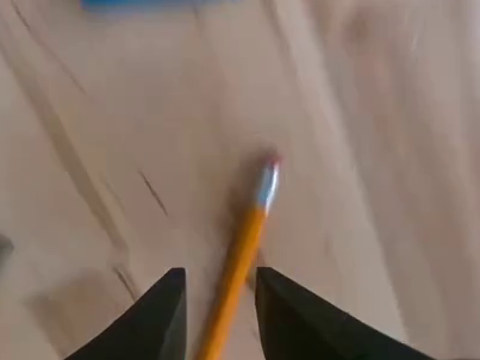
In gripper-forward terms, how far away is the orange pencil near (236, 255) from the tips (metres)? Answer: 0.035 m
